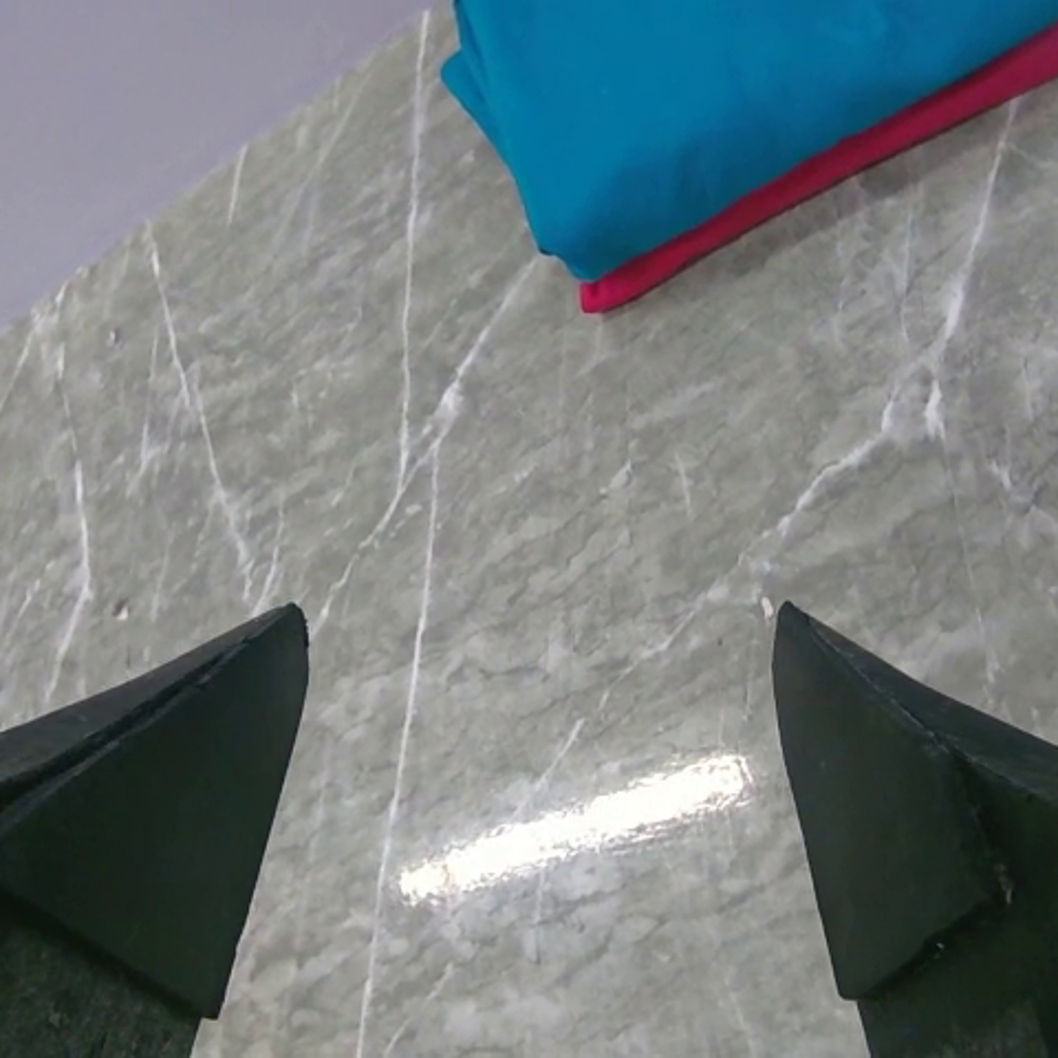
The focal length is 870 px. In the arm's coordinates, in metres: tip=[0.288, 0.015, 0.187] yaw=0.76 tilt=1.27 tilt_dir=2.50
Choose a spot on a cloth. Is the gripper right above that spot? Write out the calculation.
Cloth: at (633, 115)
Spot straight below the gripper: (807, 739)
Offset right in the picture ≈ -0.027 m
Offset up in the picture ≈ 0.227 m
Picture right, in the arm's axes = (cos(yaw), sin(yaw)) = (cos(0.76), sin(0.76)) = (0.725, 0.689)
Picture up, in the arm's axes = (-sin(yaw), cos(yaw)) = (-0.689, 0.725)
Move = offset right · picture right + offset up · picture up = -0.027 · (0.725, 0.689) + 0.227 · (-0.689, 0.725) = (-0.176, 0.146) m
New position = tip + move = (0.288, 0.015) + (-0.176, 0.146) = (0.112, 0.161) m
Length of the move = √((-0.176)² + 0.146²) = 0.229 m
Lined up (within 0.02 m)? 0.229 ≥ 0.02, so no
